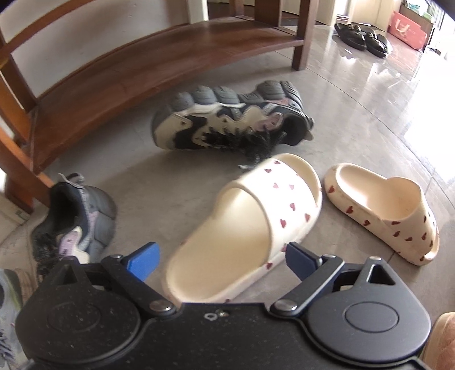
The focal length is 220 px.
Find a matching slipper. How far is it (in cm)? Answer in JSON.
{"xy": [269, 208], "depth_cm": 20.0}
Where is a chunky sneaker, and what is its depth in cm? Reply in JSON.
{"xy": [78, 226], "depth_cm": 19.6}
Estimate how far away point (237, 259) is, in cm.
23.2
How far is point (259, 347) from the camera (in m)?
0.045
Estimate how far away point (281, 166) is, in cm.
24.5
